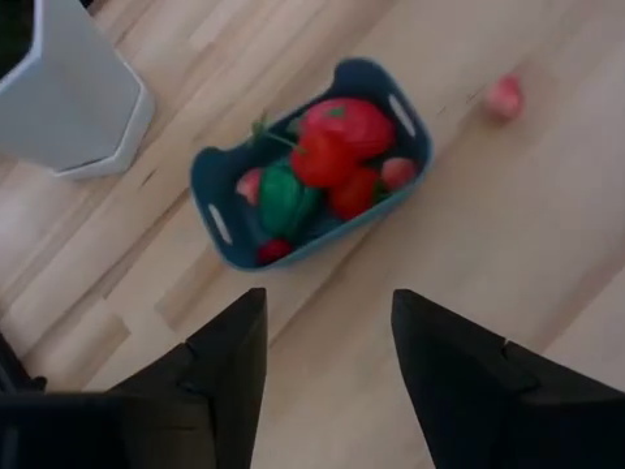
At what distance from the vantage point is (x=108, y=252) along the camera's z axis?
37.1 cm

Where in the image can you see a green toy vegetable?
(287, 199)

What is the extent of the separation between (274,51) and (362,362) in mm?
270

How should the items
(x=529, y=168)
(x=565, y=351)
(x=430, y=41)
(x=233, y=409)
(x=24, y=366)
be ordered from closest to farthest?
(x=233, y=409)
(x=565, y=351)
(x=529, y=168)
(x=430, y=41)
(x=24, y=366)

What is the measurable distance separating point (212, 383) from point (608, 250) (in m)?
0.304

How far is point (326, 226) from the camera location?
31.9 centimetres

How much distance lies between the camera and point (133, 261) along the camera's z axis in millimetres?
363

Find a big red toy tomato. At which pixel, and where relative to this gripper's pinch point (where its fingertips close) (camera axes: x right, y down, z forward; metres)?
[348,125], offset (0.019, -0.094, 0.178)

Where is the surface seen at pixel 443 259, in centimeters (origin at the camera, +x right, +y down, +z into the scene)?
(9.3, 1.8, 30.5)

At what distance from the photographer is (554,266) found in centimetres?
28.8

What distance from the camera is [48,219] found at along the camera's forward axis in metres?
0.393

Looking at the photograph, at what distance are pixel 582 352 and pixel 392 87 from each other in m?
0.209

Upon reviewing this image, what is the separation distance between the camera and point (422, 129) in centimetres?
26.3

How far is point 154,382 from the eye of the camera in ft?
0.196

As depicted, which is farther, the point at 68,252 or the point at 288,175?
the point at 68,252

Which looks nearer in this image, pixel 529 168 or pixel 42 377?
pixel 529 168

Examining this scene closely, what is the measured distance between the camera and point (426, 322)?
0.284 feet

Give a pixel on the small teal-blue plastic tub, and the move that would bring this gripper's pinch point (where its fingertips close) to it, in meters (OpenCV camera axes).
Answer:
(311, 167), offset (-0.005, -0.063, 0.164)

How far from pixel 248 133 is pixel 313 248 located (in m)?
0.138

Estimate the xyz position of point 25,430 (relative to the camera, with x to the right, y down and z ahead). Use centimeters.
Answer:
(-2.5, 1.7, 3.4)
